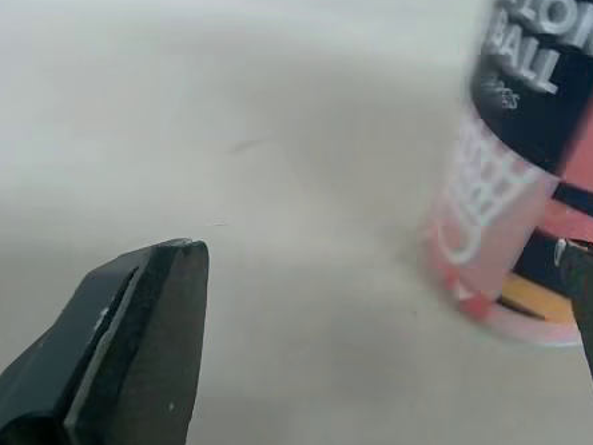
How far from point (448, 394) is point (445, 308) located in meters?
0.024

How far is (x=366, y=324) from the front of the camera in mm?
124

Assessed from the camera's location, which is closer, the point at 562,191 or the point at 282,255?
the point at 562,191

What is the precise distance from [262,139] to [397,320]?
77 millimetres

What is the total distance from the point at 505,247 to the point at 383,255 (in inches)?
1.33

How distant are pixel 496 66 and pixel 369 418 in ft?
0.247

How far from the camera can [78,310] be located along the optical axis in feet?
0.230

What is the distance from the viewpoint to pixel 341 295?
5.08 inches

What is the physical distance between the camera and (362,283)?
5.22 inches

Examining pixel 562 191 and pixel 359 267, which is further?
pixel 359 267

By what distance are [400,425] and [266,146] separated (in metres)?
0.097

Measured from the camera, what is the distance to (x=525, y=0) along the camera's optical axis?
9.3 centimetres

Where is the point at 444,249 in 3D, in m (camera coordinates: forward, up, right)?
(0.134, -0.007, 0.039)

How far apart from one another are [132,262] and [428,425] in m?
0.066

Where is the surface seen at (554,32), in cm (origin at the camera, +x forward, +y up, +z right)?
(9.3, 3.5, 4.8)

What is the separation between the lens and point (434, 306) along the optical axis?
0.422 ft

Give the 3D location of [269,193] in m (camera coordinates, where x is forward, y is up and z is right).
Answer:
(0.154, 0.009, -0.008)

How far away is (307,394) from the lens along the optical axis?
0.344 ft

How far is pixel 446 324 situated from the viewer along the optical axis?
125mm

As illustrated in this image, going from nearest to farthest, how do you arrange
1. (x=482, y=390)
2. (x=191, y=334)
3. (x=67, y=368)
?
(x=67, y=368) → (x=191, y=334) → (x=482, y=390)

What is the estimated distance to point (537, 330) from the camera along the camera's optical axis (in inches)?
4.81

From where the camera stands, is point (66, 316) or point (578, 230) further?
point (578, 230)

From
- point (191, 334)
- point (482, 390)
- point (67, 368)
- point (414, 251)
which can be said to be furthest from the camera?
point (414, 251)
